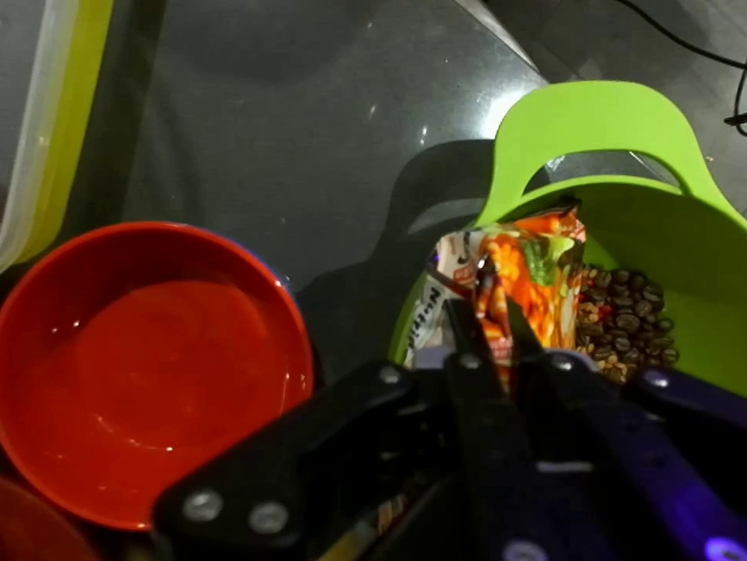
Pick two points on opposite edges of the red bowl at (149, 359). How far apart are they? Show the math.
Physical span ≈ 13.5 cm
Edge pixels: (14, 461), (257, 259)
Span in pixels = √((257 − 14)² + (461 − 259)²) = 316 px
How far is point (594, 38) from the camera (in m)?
1.215
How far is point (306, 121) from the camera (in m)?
0.302
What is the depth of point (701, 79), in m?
1.253
